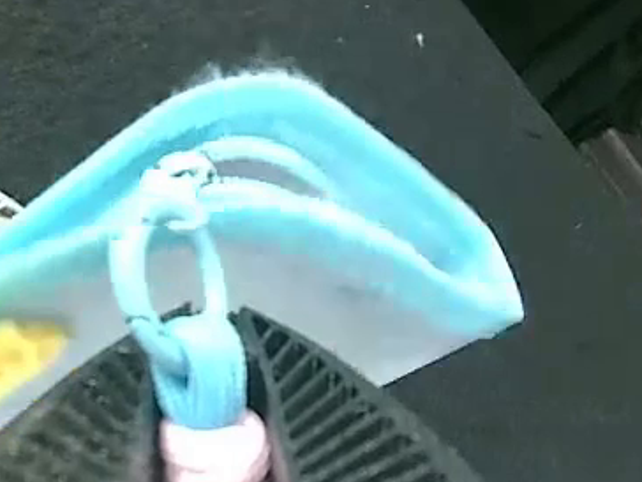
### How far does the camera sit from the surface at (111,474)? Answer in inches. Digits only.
3.6

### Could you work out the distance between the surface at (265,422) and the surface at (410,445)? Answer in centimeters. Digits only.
2.1

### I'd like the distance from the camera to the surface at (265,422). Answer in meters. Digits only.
0.110

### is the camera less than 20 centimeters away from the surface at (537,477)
No.

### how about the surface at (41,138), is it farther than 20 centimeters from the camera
Yes.

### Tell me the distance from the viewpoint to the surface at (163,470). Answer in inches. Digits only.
4.2

